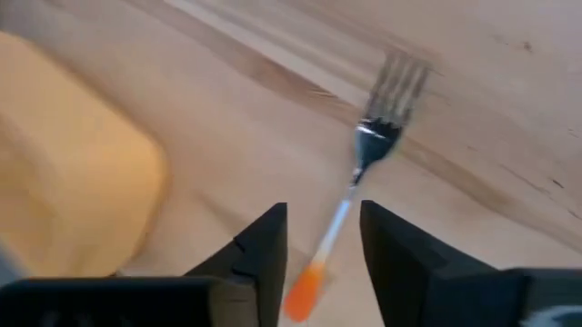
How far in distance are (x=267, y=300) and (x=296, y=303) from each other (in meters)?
0.15

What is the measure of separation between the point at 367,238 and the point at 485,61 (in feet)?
0.34

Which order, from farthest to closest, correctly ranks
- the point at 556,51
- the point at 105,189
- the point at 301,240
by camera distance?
the point at 301,240 > the point at 105,189 > the point at 556,51

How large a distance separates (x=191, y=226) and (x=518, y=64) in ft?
0.72

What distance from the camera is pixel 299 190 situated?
0.18 m

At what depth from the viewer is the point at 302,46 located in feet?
0.54

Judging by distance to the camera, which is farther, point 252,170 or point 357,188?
point 252,170

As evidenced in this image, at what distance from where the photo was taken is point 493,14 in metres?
0.13

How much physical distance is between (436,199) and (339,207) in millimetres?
53

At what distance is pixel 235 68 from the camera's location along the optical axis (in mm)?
181

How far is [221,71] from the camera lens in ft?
0.61

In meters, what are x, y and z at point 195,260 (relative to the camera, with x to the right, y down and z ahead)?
(-0.078, 0.075, 0.228)

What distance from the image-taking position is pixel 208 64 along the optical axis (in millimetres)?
188

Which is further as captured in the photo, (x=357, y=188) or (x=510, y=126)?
(x=357, y=188)

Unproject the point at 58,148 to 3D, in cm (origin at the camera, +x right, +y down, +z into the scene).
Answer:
(-11.2, -0.7, 13.7)

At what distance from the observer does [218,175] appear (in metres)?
0.20

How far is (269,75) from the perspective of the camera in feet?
0.57

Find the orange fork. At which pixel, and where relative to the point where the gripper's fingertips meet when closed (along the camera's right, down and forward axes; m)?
(376, 140), offset (0.032, -0.031, 0.049)
